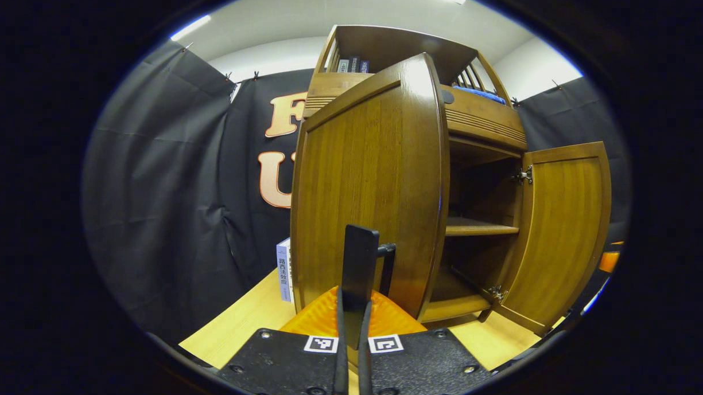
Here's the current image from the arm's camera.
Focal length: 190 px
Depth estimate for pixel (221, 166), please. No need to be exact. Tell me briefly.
Around 0.78 meters.
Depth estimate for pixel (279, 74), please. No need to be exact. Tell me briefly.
Around 0.77 meters.
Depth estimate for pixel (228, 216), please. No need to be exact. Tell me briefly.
Around 0.78 meters.
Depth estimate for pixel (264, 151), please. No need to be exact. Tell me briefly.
Around 0.77 meters.
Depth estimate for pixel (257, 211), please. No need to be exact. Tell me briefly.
Around 0.78 meters.
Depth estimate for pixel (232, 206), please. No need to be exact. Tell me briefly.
Around 0.78 meters.
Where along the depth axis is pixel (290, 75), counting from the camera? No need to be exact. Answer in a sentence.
It's about 0.77 meters away.
